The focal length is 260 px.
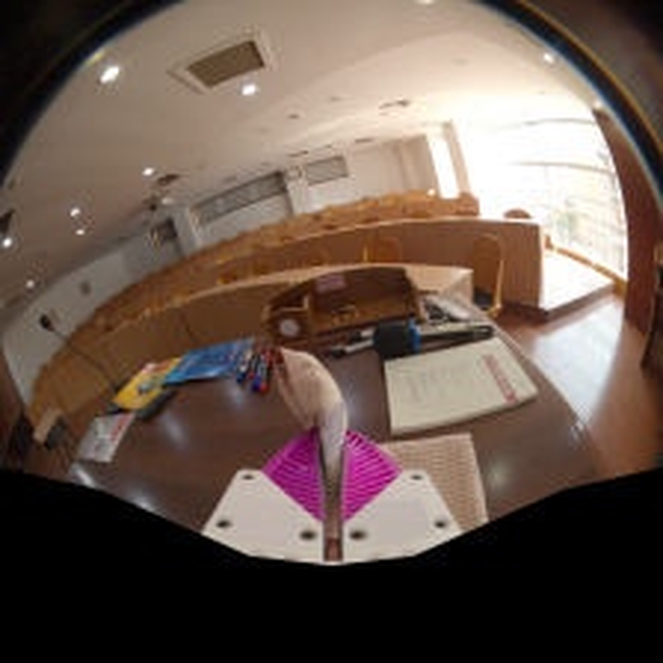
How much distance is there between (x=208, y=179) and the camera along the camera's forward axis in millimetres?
3843

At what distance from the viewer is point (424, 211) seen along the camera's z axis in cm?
298.8

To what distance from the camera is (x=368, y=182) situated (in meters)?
6.051

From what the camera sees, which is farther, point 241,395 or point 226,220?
point 226,220

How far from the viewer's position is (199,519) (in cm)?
27.4

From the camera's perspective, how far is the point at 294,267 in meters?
3.452

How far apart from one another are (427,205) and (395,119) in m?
1.794

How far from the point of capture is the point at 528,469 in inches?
8.75

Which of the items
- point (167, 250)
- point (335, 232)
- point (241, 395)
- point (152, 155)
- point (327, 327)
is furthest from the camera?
point (167, 250)

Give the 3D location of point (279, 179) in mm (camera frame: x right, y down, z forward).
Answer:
(-1430, -4158, 6144)

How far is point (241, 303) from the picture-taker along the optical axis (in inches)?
96.23

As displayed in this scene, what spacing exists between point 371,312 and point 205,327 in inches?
102.51

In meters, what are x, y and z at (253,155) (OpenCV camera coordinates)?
(-1.329, -2.956, 3.480)

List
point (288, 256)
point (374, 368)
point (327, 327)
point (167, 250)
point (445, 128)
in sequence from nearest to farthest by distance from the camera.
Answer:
point (374, 368)
point (327, 327)
point (288, 256)
point (445, 128)
point (167, 250)

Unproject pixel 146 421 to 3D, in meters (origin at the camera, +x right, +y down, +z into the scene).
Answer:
(-0.501, 0.247, 0.530)

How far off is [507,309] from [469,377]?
2410 mm

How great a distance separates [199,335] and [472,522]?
318.5 centimetres

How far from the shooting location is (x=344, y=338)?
64.5 centimetres

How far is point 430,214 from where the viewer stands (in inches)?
114.80

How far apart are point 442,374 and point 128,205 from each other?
4.482 m

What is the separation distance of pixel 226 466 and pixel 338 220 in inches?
157.01

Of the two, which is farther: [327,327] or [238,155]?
[238,155]

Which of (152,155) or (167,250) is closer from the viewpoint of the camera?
(152,155)
